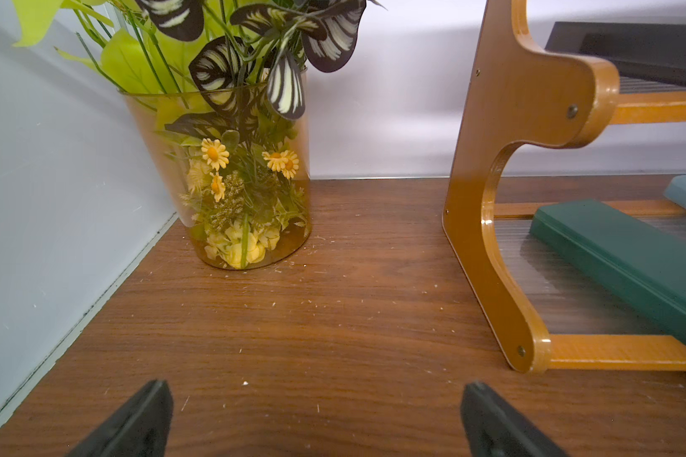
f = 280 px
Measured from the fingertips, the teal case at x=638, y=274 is 0.255 metres away.
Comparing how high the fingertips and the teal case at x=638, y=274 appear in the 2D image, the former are lower.
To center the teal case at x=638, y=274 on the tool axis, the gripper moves 0.229 metres right and 0.033 metres down.
